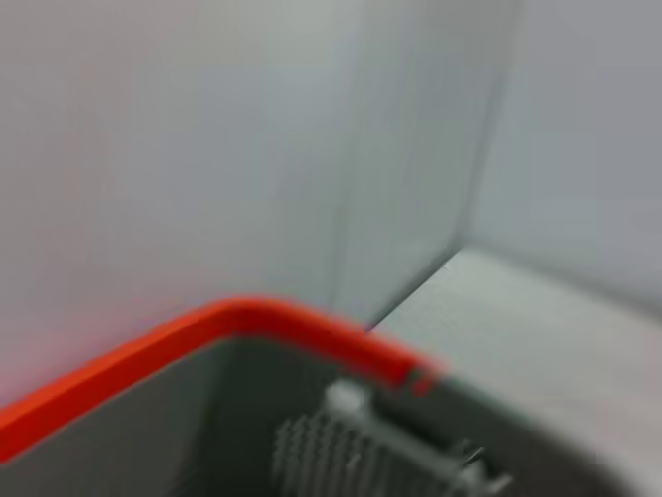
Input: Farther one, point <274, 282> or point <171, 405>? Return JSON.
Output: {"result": "point <274, 282>"}
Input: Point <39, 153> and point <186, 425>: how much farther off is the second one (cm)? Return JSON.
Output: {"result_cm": 12.6}
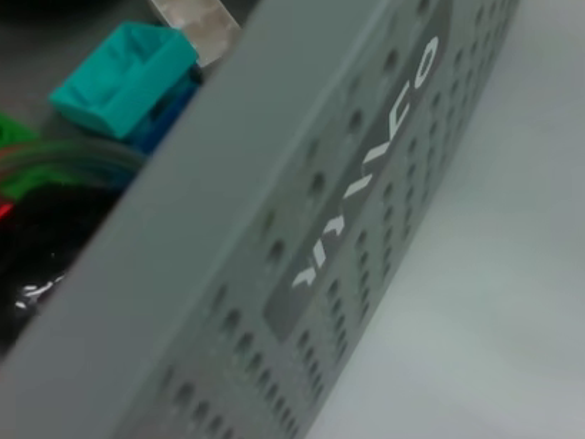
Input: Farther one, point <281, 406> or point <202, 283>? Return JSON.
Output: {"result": "point <281, 406>"}
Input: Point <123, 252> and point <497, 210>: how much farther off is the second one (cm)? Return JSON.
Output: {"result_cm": 16.7}
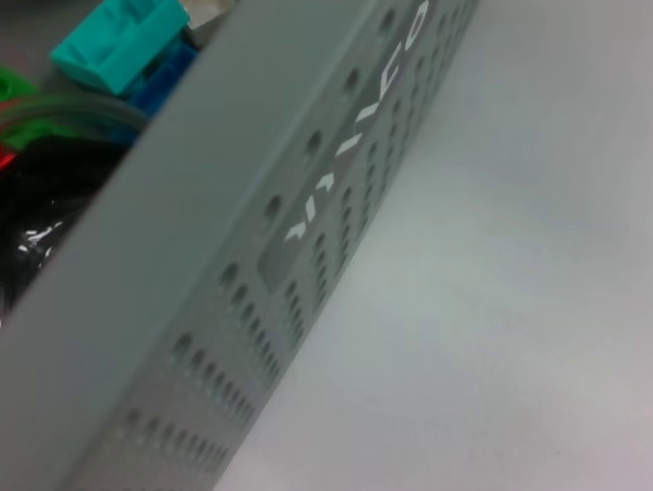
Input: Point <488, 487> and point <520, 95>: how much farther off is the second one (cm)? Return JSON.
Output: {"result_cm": 3.2}
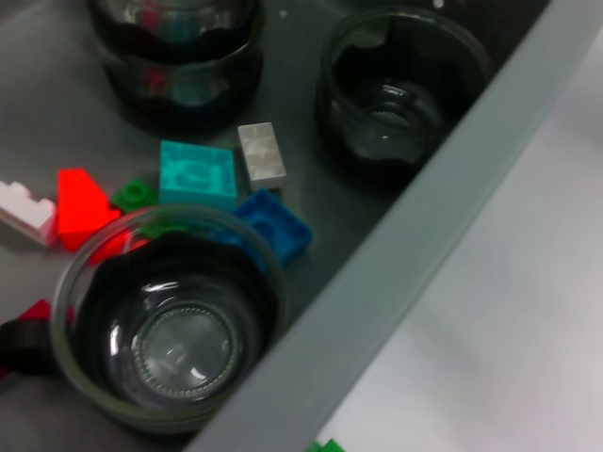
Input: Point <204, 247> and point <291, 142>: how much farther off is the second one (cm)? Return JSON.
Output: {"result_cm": 6.3}
